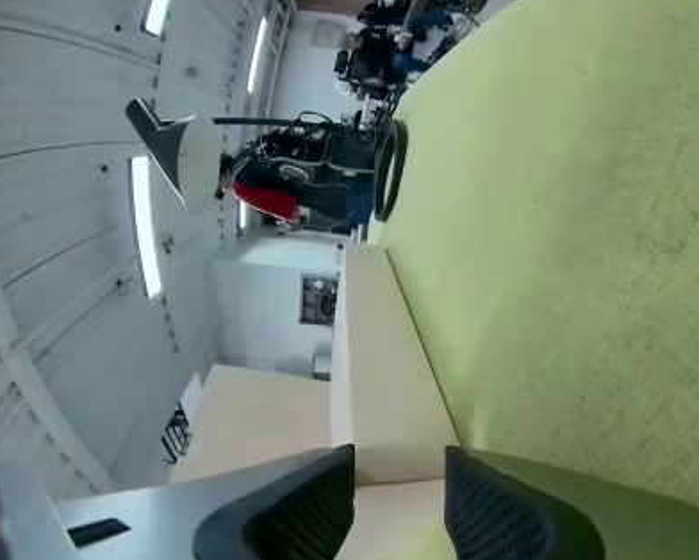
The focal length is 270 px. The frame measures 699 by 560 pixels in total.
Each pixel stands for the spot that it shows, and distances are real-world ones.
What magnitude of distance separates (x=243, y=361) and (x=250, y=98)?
190.15 inches

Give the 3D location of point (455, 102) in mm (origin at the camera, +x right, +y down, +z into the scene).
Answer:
(81, -152, 198)

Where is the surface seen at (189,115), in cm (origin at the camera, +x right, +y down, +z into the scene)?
(-209.6, -214.0, 313.2)

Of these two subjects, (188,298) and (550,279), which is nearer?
(550,279)

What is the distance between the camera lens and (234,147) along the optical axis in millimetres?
4589

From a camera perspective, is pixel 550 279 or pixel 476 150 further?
pixel 476 150

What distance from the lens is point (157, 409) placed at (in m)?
2.707

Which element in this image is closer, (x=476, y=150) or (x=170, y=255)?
(x=476, y=150)

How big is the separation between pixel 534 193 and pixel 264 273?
471.8 centimetres

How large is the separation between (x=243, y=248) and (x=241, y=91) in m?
2.727

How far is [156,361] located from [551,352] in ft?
12.878

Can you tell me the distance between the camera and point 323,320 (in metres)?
4.799

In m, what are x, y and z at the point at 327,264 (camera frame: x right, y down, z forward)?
(-0.396, -0.270, 4.825)

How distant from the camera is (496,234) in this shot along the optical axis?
0.406 ft

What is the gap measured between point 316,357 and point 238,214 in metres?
3.081

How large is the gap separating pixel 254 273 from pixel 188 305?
1175 mm

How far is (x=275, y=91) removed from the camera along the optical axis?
5.063 m

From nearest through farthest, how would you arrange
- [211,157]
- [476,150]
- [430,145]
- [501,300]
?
[501,300] → [476,150] → [430,145] → [211,157]

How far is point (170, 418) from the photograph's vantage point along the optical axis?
273.2cm

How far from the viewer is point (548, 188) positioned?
0.089 m

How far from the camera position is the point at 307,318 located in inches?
189.00

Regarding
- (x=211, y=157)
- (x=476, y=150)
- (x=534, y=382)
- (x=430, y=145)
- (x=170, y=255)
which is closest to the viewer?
(x=534, y=382)

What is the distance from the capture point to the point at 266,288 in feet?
15.205
